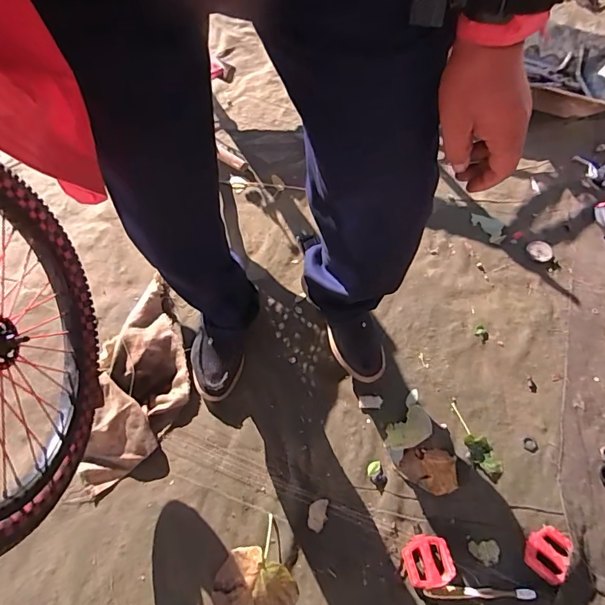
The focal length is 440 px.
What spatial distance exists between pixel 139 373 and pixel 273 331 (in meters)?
0.288

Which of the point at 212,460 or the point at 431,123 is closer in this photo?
the point at 431,123

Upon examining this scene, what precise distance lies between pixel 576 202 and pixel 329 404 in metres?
0.838

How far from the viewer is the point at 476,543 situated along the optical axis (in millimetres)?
765

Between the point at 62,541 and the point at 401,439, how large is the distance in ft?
2.095

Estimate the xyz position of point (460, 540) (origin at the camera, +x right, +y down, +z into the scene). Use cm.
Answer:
(27.7, 41.8, 77.4)

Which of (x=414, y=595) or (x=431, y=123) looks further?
(x=414, y=595)

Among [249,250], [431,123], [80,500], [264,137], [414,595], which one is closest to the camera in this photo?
[431,123]

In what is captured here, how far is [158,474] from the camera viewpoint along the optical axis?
0.828 metres

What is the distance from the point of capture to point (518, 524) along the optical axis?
769 mm

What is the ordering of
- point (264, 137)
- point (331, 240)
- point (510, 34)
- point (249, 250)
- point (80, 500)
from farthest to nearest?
point (264, 137)
point (249, 250)
point (80, 500)
point (331, 240)
point (510, 34)

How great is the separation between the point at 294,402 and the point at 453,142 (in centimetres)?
62.1

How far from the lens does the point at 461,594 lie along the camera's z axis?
72.8 cm

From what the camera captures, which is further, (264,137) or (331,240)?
(264,137)

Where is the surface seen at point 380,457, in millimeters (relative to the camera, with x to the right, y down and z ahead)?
(148, 295, 841)

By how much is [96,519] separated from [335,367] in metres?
0.526

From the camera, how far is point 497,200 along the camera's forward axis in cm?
115.5

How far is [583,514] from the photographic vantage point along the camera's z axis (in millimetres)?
775

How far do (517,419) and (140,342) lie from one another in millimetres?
770

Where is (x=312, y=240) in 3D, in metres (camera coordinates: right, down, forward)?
(0.025, -0.150, 1.065)

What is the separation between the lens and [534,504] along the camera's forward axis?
0.781 meters

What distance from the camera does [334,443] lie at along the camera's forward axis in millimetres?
857

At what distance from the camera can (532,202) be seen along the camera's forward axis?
1.148 metres
